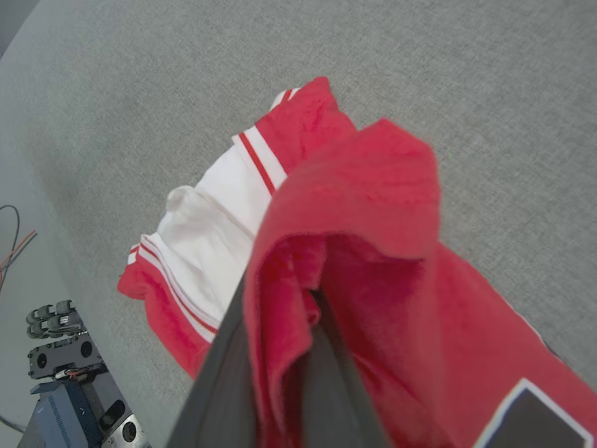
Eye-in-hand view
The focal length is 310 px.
Euclidean distance pixel x=135, y=76 to pixel x=222, y=246 (centimeters)	18.9
additional distance pixel x=216, y=61 beyond pixel x=181, y=310 (centimeters)	4.6
farther one between pixel x=222, y=246 and pixel x=121, y=219	pixel x=121, y=219
depth to pixel x=135, y=76 (centimeters)	24.7
